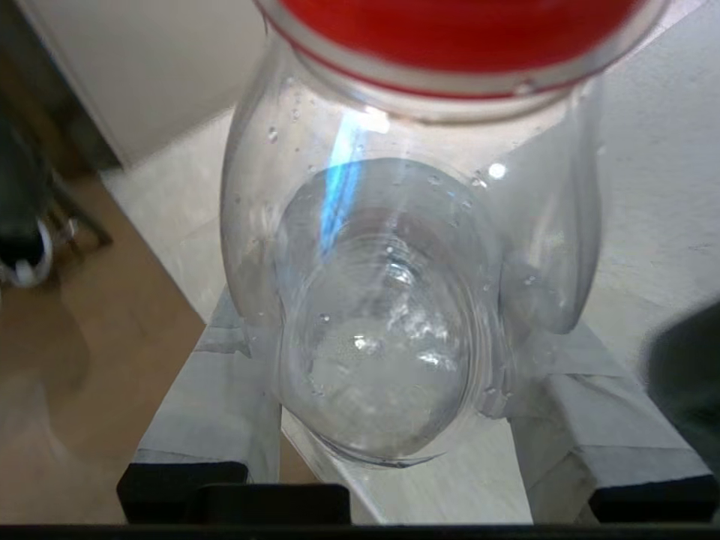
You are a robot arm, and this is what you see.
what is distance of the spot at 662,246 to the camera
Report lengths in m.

roughly 0.349 meters

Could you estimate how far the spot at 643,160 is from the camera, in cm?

roughly 38.1 centimeters

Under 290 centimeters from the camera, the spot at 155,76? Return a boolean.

true

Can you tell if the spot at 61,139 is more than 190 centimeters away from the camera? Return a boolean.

false

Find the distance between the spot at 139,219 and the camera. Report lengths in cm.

roughly 129.4 centimeters

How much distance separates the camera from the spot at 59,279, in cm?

roughly 120.9 centimeters

